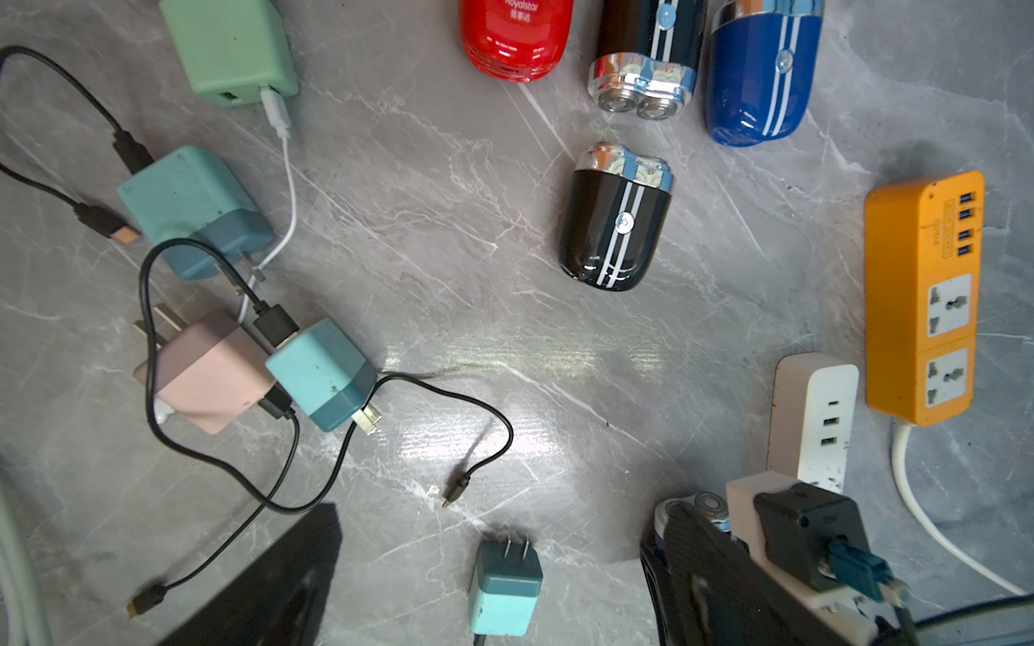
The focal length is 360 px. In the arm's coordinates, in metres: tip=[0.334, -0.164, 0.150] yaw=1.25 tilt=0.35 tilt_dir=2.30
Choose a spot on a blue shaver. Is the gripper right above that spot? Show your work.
Blue shaver: at (766, 32)
Spot straight below the gripper: (467, 366)
Offset right in the image ≈ 0.155 m
Offset up in the image ≈ 0.170 m
Image right, in the arm's axes = (cos(yaw), sin(yaw)) = (cos(1.25), sin(1.25)) = (0.315, 0.949)
Image up, in the arm's axes = (-sin(yaw), cos(yaw)) = (-0.949, 0.315)
Move = offset right × image right + offset up × image up = 0.155 × (0.315, 0.949) + 0.170 × (-0.949, 0.315) = (-0.113, 0.201) m
New position = tip + move = (0.334, -0.164) + (-0.113, 0.201) = (0.221, 0.037) m
Length of the move = √((-0.113)² + 0.201²) = 0.231 m
Lined up (within 0.02 m)? 0.231 ≥ 0.02, so no
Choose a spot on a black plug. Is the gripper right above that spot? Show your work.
Black plug: at (98, 218)
Spot straight below the gripper: (467, 366)
Offset right in the image ≈ -0.177 m
Offset up in the image ≈ 0.081 m
Image right, in the arm's axes = (cos(yaw), sin(yaw)) = (cos(1.25), sin(1.25)) = (0.315, 0.949)
Image up, in the arm's axes = (-sin(yaw), cos(yaw)) = (-0.949, 0.315)
Move = offset right × image right + offset up × image up = -0.177 × (0.315, 0.949) + 0.081 × (-0.949, 0.315) = (-0.133, -0.142) m
New position = tip + move = (0.334, -0.164) + (-0.133, -0.142) = (0.201, -0.306) m
Length of the move = √((-0.133)² + (-0.142)²) = 0.195 m
Lined up (within 0.02 m)? 0.195 ≥ 0.02, so no
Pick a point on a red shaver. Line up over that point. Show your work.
Red shaver: at (515, 32)
Spot straight below the gripper: (467, 366)
Offset right in the image ≈ 0.024 m
Offset up in the image ≈ 0.160 m
Image right, in the arm's axes = (cos(yaw), sin(yaw)) = (cos(1.25), sin(1.25)) = (0.315, 0.949)
Image up, in the arm's axes = (-sin(yaw), cos(yaw)) = (-0.949, 0.315)
Move = offset right × image right + offset up × image up = 0.024 × (0.315, 0.949) + 0.160 × (-0.949, 0.315) = (-0.144, 0.073) m
New position = tip + move = (0.334, -0.164) + (-0.144, 0.073) = (0.190, -0.091) m
Length of the move = √((-0.144)² + 0.073²) = 0.161 m
Lined up before the move (within 0.02 m)? 0.161 ≥ 0.02, so no
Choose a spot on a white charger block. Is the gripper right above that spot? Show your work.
White charger block: at (816, 382)
Spot straight below the gripper: (467, 366)
Offset right in the image ≈ 0.230 m
Offset up in the image ≈ -0.015 m
Image right, in the arm's axes = (cos(yaw), sin(yaw)) = (cos(1.25), sin(1.25)) = (0.315, 0.949)
Image up, in the arm's axes = (-sin(yaw), cos(yaw)) = (-0.949, 0.315)
Move = offset right × image right + offset up × image up = 0.230 × (0.315, 0.949) + (-0.015) × (-0.949, 0.315) = (0.087, 0.214) m
New position = tip + move = (0.334, -0.164) + (0.087, 0.214) = (0.421, 0.050) m
Length of the move = √(0.087² + 0.214²) = 0.231 m
Lined up (within 0.02 m)? 0.231 ≥ 0.02, so no
